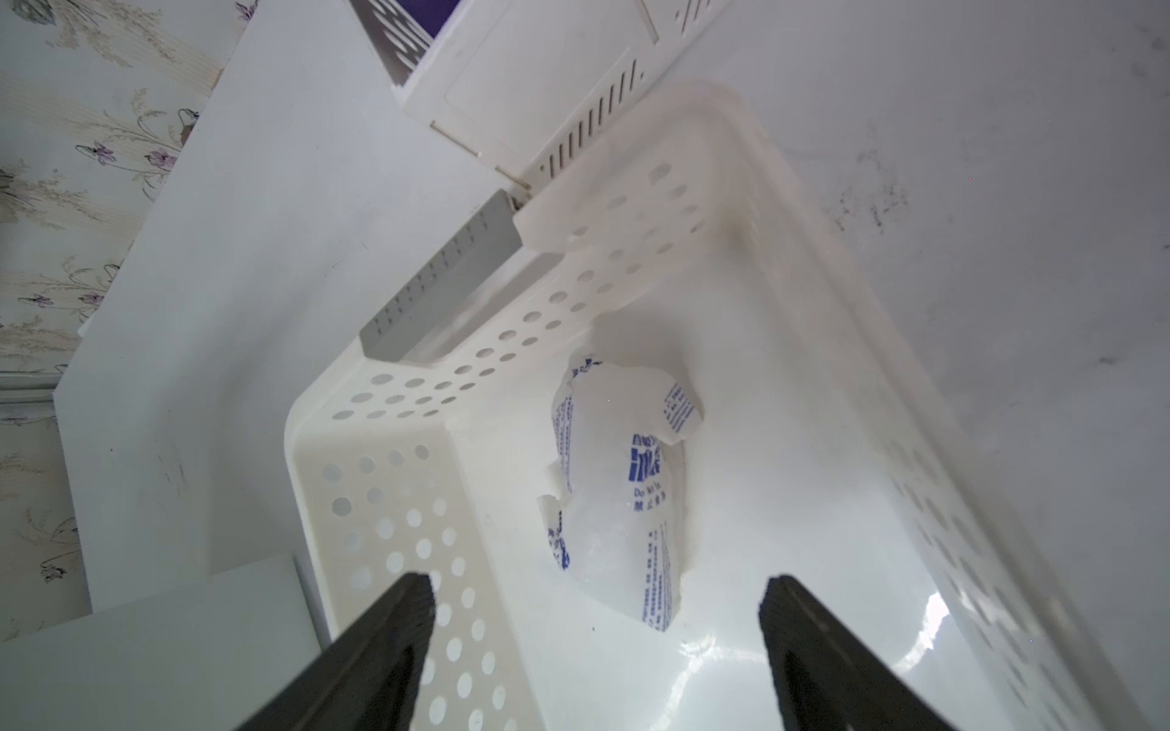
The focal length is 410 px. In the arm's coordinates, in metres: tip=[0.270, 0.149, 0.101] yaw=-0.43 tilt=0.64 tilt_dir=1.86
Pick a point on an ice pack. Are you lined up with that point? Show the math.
Ice pack: at (627, 494)
Where the gripper would land if lowered vertically: (675, 500)
Offset right in the image ≈ -0.013 m
Offset up in the image ≈ 0.005 m
Image right, in the arm's axes = (cos(yaw), sin(yaw)) = (cos(-0.43), sin(-0.43)) = (0.909, -0.417)
Image up, in the arm's axes = (-sin(yaw), cos(yaw)) = (0.417, 0.909)
Move = offset right × image right + offset up × image up = -0.013 × (0.909, -0.417) + 0.005 × (0.417, 0.909) = (-0.010, 0.010) m
New position = tip + move = (0.270, 0.149) + (-0.010, 0.010) = (0.260, 0.159) m
Distance to move = √((-0.010)² + 0.010²) = 0.014 m
Lined up (within 0.02 m)? 0.014 < 0.02, so yes
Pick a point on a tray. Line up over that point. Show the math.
Tray: at (393, 507)
Where the gripper would land if lowered vertically: (675, 500)
Offset right in the image ≈ -0.130 m
Offset up in the image ≈ -0.014 m
Image right, in the arm's axes = (cos(yaw), sin(yaw)) = (cos(-0.43), sin(-0.43)) = (0.909, -0.417)
Image up, in the arm's axes = (-sin(yaw), cos(yaw)) = (0.417, 0.909)
Move = offset right × image right + offset up × image up = -0.130 × (0.909, -0.417) + (-0.014) × (0.417, 0.909) = (-0.124, 0.041) m
New position = tip + move = (0.270, 0.149) + (-0.124, 0.041) = (0.146, 0.190) m
Distance to move = √((-0.124)² + 0.041²) = 0.131 m
Lined up to begin with (within 0.02 m)? 0.131 ≥ 0.02, so no
